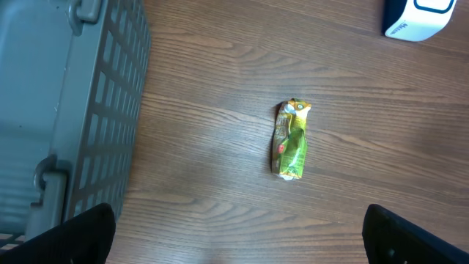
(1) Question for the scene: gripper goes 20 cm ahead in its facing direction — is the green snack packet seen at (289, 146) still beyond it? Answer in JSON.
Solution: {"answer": true}
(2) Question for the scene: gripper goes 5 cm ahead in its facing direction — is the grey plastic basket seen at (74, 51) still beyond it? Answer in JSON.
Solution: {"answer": true}
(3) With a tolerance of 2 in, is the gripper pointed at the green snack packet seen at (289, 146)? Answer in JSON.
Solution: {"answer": false}
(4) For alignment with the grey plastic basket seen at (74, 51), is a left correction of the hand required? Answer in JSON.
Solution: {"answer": true}
